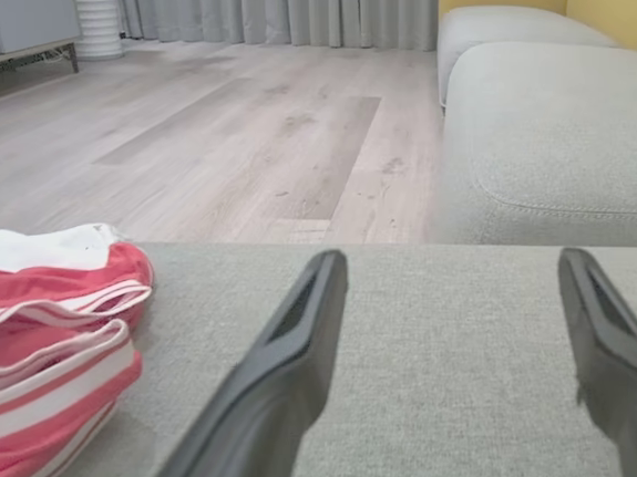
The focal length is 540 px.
farthest of the surface at 110,248 and the surface at 65,437:
The surface at 110,248.
the surface at 205,104 camera depth:
2.24 meters.
the surface at 458,304 ↔ the surface at 157,105 distance:
2.13 meters.
the surface at 157,105 depth value:
2.25 meters.
